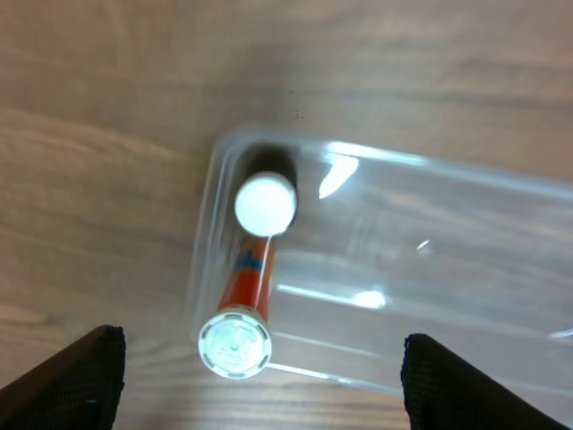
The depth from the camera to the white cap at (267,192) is 19.7cm.
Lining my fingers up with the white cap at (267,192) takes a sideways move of 0.3cm right.
